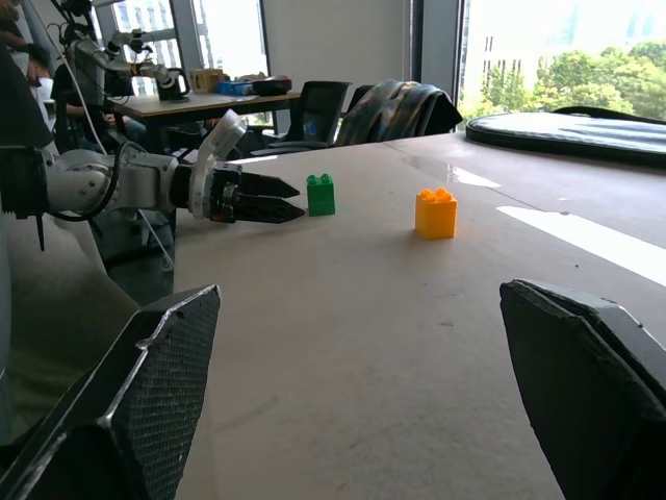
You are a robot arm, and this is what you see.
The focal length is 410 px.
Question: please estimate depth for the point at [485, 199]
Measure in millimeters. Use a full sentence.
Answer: From the viewpoint of this photo, the point at [485, 199] is 476 mm away.

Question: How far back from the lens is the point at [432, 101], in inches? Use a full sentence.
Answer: The distance between the lens and the point at [432, 101] is 39.7 in.

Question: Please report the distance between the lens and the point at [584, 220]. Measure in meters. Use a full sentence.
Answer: The range from the camera to the point at [584, 220] is 0.408 m.

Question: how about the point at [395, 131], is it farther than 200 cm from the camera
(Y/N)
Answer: N

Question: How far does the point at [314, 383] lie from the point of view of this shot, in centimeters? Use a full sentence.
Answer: From the viewpoint of this photo, the point at [314, 383] is 23.2 cm away.

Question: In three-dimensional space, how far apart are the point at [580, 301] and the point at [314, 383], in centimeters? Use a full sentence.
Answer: In the real scene, the point at [580, 301] and the point at [314, 383] are separated by 17.8 cm, point to point.

